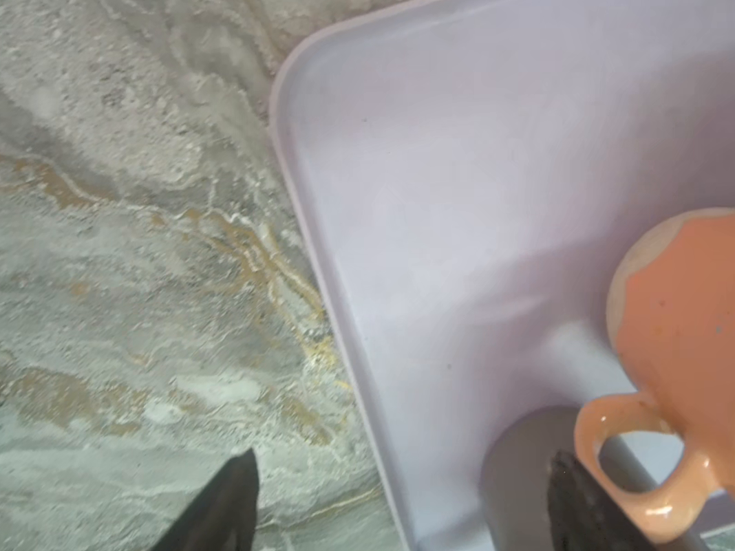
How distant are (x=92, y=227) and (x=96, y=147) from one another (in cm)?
2.1

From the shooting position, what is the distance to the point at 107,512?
0.16 metres

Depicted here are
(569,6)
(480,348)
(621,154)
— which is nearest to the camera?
(569,6)

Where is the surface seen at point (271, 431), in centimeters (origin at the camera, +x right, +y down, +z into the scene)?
(-3.0, 4.5, 15.7)

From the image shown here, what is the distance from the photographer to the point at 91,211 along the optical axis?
0.12m

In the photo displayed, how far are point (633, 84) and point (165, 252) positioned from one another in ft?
0.45

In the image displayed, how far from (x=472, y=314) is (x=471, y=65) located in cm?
7.1

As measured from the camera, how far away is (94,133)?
0.380 ft

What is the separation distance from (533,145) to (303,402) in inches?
3.98

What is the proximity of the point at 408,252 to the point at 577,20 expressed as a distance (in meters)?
0.07

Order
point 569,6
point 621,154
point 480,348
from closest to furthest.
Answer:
1. point 569,6
2. point 621,154
3. point 480,348

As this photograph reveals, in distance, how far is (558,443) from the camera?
156 millimetres

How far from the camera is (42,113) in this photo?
0.369ft

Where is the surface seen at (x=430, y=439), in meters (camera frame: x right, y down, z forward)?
(0.023, 0.052, 0.166)

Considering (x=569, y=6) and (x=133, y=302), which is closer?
(x=569, y=6)

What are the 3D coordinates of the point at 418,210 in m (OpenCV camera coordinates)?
(0.014, -0.017, 0.127)

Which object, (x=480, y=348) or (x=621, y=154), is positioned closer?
(x=621, y=154)

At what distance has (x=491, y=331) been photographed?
150 mm

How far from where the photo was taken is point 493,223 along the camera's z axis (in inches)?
5.21

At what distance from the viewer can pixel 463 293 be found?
5.58 inches

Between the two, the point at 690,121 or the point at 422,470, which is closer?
the point at 690,121

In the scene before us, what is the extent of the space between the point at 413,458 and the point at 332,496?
3.1 cm

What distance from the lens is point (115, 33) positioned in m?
0.10
